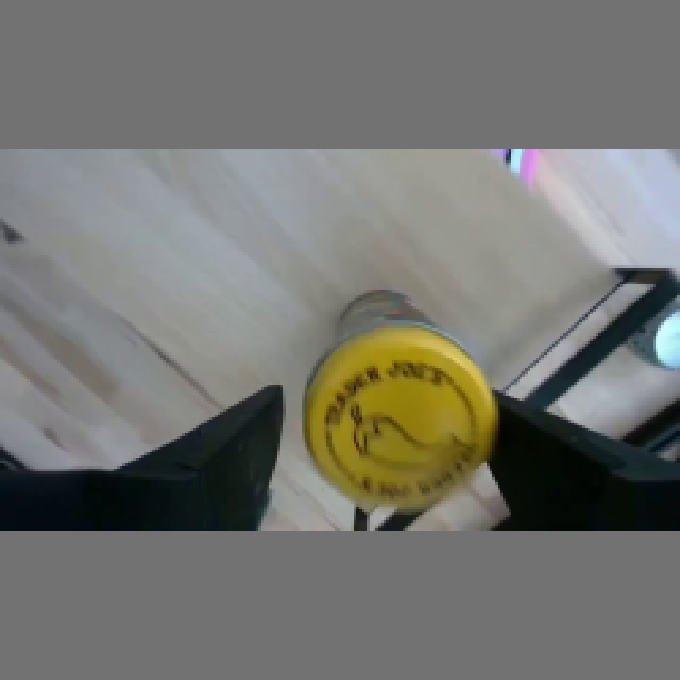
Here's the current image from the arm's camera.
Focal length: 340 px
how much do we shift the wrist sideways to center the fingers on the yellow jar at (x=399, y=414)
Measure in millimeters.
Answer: 2 to the right
